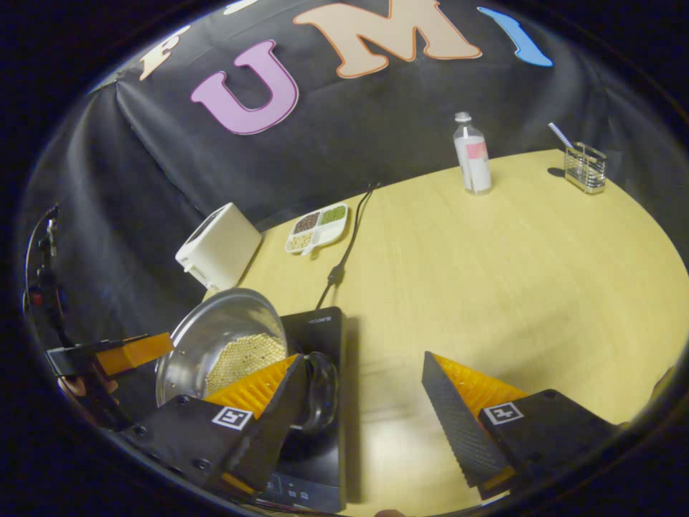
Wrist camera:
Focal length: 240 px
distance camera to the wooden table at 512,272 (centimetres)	25
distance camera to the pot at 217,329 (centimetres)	33
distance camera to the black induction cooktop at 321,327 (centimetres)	27
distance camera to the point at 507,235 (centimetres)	29
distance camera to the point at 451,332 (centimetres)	24
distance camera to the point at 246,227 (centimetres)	57
